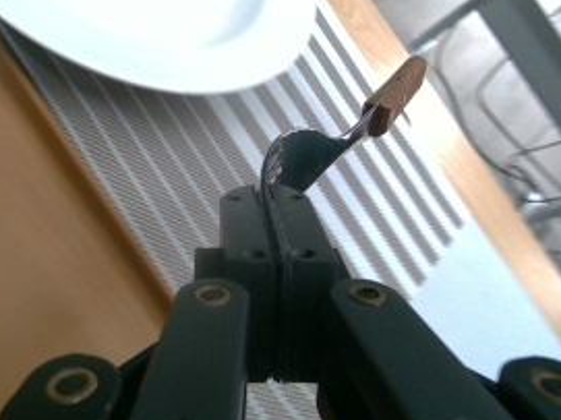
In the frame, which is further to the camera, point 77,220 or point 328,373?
point 77,220

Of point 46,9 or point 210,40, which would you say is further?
point 210,40

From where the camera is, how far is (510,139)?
226.5cm

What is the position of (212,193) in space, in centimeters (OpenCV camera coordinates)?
(-3.3, -0.8, 21.6)

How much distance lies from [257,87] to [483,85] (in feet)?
7.536

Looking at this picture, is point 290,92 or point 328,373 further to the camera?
point 290,92

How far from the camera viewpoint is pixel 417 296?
0.929ft

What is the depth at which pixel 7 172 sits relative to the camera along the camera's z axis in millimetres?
159

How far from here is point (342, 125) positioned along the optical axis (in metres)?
0.290

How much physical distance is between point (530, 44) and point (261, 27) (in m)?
1.703

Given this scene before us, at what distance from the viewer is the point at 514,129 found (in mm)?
2311

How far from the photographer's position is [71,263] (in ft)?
0.538

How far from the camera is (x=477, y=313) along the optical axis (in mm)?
315

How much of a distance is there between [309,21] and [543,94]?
5.658 feet

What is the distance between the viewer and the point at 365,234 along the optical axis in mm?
272

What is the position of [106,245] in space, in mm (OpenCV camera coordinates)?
(-69, 14, 173)

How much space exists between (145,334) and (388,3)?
2046 millimetres
